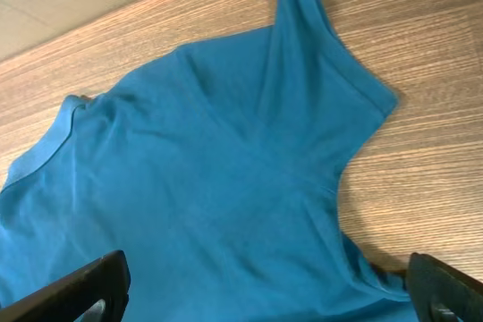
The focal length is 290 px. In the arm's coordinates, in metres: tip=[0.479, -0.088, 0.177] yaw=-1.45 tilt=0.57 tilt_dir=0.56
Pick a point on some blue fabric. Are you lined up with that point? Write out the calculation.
Blue fabric: pixel (181, 170)
Where the gripper would land: (326, 212)
Error right in the picture ≈ -0.159 m
Error up in the picture ≈ 0.040 m
Picture right, in the arm's axes = (cos(yaw), sin(yaw)) = (cos(-1.45), sin(-1.45)) = (0.121, -0.993)
Picture up, in the arm's axes = (-sin(yaw), cos(yaw)) = (0.993, 0.121)
Move = error right * picture right + error up * picture up = -0.159 * (0.121, -0.993) + 0.040 * (0.993, 0.121) = (0.020, 0.163) m
Goal = tip + move = (0.479, -0.088) + (0.020, 0.163) = (0.499, 0.075) m
Distance to move = sqrt(0.020^2 + 0.163^2) = 0.164 m
Lined up (within 0.02 m)? 0.164 >= 0.02, so no
